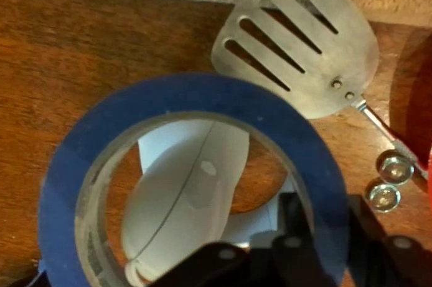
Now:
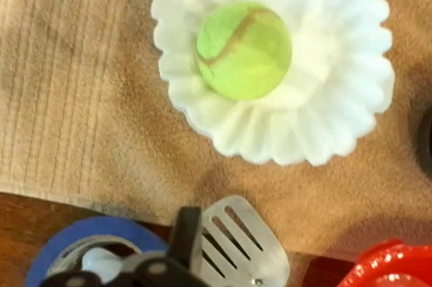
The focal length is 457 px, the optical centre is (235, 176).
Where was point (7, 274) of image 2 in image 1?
[36, 89]
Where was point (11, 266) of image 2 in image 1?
[38, 77]
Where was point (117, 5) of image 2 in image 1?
out of view
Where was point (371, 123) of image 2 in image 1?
out of view
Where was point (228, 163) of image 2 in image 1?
out of view
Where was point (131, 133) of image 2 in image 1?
out of view
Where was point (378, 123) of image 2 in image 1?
out of view
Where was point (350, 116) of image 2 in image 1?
out of view
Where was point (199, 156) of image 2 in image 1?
out of view
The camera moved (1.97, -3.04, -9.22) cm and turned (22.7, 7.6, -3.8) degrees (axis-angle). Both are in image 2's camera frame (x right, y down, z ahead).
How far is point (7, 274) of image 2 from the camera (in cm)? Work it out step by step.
In image 1: (36, 89)
Lens distortion: small
Without the rotation = (36, 89) rotated by (-22.7, -7.6, 3.8) degrees = (-40, 257)
Disparity in x = -40 - 7 = -47 px
Pixels from centre = -40 - 235 = -275 px
Depth = (focal length * move right - pixels from centre * move ahead) / disparity = (457 * 1.97 - (-275) * (-9.22)) / (-47) = (900.29 - 2535.5) / (-47) = -1635.21 / (-47) = 34.8 cm
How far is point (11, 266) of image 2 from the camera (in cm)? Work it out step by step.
In image 1: (38, 77)
Lens distortion: small
Without the rotation = (38, 77) rotated by (-22.7, -7.6, 3.8) degrees = (-35, 244)
Disparity in x = -35 - 11 = -46 px
Pixels from centre = -35 - 235 = -270 px
Depth = (focal length * move right - pixels from centre * move ahead) / disparity = (457 * 1.97 - (-270) * (-9.22)) / (-46) = (900.29 - 2489.4) / (-46) = -1589.11 / (-46) = 34.5 cm
